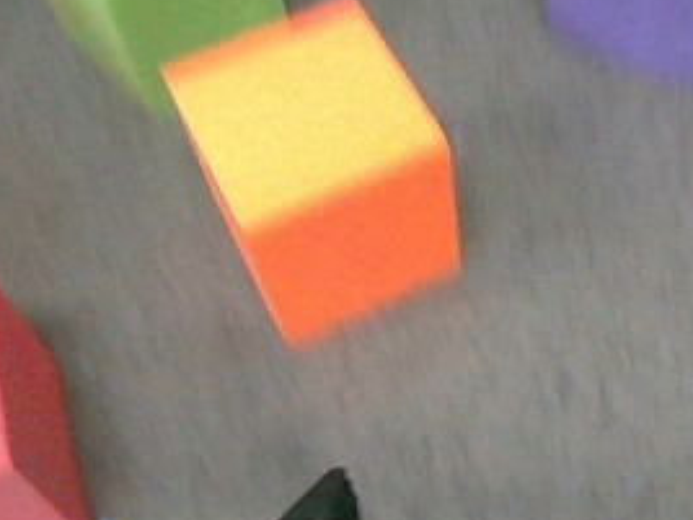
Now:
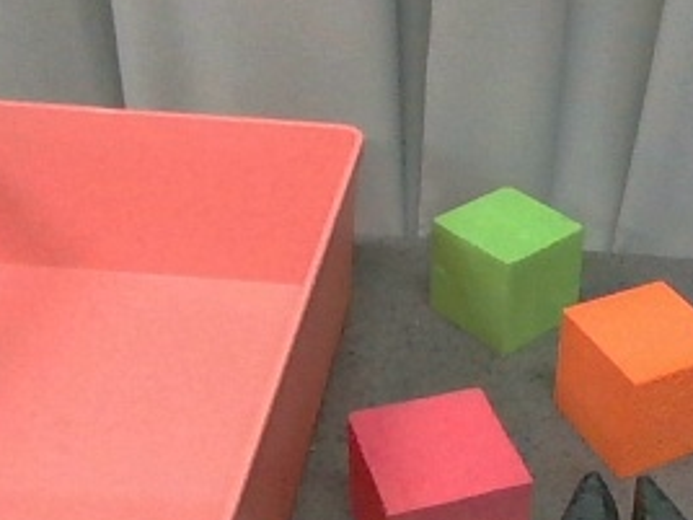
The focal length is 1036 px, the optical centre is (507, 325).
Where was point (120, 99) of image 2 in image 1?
out of view
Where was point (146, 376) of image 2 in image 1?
out of view
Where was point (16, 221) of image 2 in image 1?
out of view
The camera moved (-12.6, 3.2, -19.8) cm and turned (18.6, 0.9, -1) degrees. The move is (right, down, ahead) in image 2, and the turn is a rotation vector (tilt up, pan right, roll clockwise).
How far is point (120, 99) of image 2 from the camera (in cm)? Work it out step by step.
Match in image 1: out of view, so can't triangulate
Depth ~ 64.6 cm
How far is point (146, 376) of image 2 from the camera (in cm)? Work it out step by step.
Match in image 1: out of view, so can't triangulate
Depth ~ 53.7 cm
